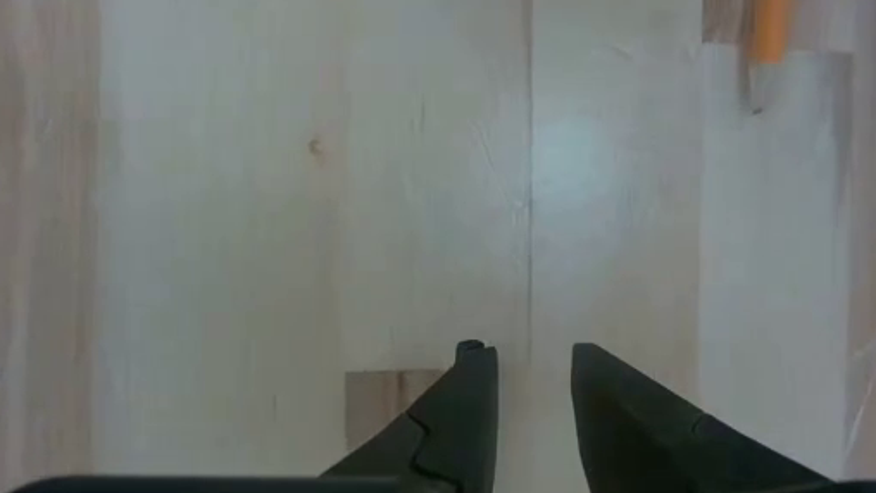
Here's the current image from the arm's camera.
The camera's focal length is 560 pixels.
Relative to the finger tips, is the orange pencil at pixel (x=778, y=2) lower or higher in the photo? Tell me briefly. In the photo, the orange pencil at pixel (x=778, y=2) appears higher than the finger tips.
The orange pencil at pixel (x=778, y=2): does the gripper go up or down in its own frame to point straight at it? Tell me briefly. Go up.
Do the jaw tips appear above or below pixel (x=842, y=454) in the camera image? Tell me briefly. The jaw tips appear above pixel (x=842, y=454) in the camera image.
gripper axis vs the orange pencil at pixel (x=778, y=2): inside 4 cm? no
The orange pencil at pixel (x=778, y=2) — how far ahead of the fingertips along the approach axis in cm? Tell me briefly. 6.1 cm forward.
